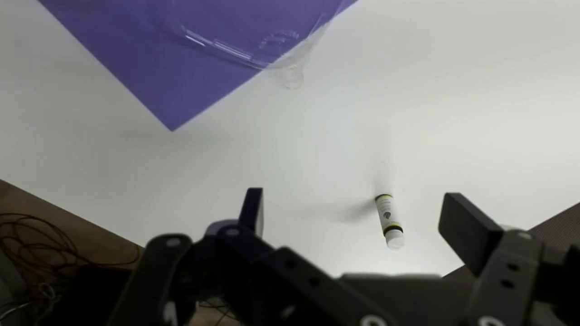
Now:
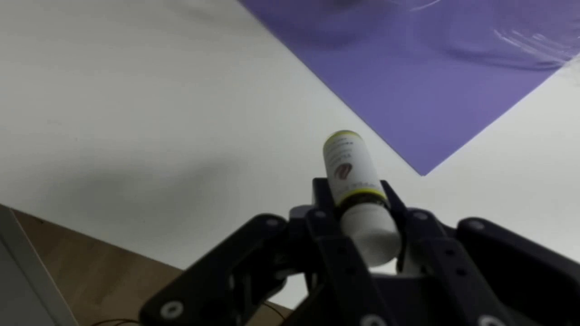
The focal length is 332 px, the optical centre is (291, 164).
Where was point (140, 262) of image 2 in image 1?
hidden
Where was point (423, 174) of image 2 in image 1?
[170, 128]
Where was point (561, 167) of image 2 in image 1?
[276, 144]
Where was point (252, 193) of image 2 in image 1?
[26, 116]
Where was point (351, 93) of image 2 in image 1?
[96, 48]
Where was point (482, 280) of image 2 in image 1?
on the gripper
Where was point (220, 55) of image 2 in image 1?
out of view
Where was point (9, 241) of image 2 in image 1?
out of view
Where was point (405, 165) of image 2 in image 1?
[154, 118]
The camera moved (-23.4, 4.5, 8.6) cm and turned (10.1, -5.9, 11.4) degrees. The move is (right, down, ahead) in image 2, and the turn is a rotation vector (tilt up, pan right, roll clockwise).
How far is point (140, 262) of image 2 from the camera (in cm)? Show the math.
Match in image 1: hidden, so can't triangulate
Depth ≈ 147.3 cm
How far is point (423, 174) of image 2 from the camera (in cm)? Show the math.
Match in image 1: (170, 128)
Lens distortion: small
Without the rotation = (170, 128) rotated by (-10.1, 5.9, -11.4) degrees = (208, 207)
Shift in x = 208 − 423 = -215 px
Pixels from centre = 208 − 291 = -83 px
Depth = (focal length × move right − pixels from centre × move ahead) / shift = (332 × (-23.4) − (-83) × 8.6) / (-215) = (-7768.8 − (-713.8)) / (-215) = -7055 / (-215) = 32.8 cm
